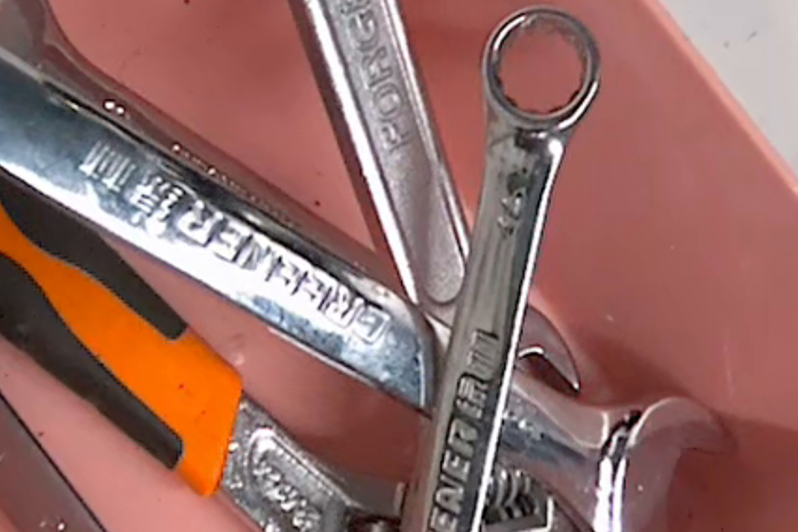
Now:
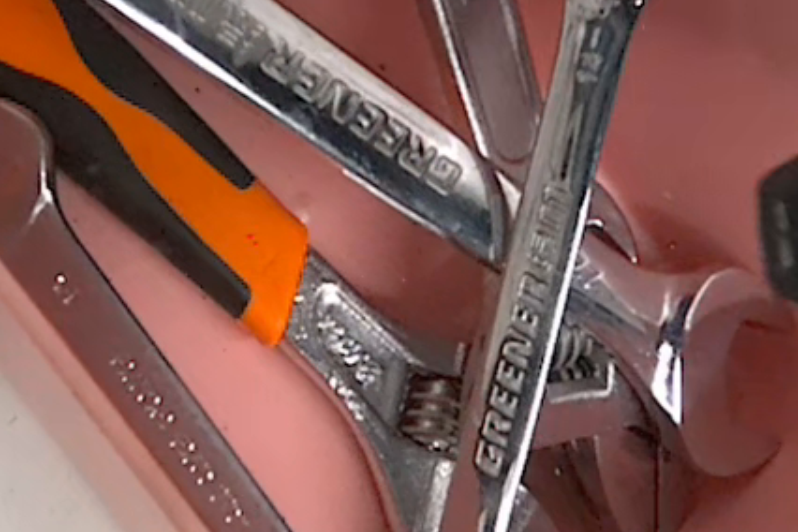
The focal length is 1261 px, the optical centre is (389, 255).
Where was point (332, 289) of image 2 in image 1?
[267, 434]
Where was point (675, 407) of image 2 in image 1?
out of view
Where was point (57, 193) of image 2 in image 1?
out of view
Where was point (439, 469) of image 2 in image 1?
out of view
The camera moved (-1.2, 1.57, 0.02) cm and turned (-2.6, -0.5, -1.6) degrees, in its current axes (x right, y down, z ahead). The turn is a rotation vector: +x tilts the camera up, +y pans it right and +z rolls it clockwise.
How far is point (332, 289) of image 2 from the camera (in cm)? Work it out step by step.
Same point in image 1: (267, 434)
Lens distortion: small, but non-square pixels can throw off triangulation
Estimated depth ≈ 26.6 cm
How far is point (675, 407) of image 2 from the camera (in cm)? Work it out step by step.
Same point in image 1: out of view, so can't triangulate
Estimated depth ≈ 27.1 cm
